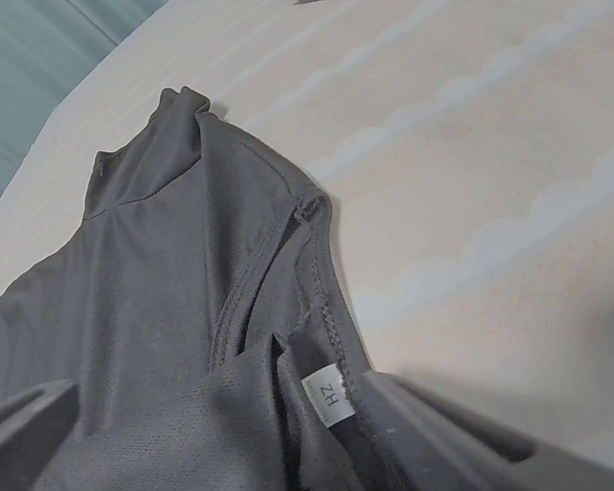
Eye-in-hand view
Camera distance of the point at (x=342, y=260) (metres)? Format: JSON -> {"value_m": 0.149}
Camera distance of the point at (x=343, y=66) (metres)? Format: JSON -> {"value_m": 0.213}
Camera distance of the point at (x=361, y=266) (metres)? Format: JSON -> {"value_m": 0.143}
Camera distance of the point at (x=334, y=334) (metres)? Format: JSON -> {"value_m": 0.130}
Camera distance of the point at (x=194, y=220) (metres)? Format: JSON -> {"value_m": 0.203}
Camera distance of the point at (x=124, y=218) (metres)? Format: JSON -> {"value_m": 0.241}
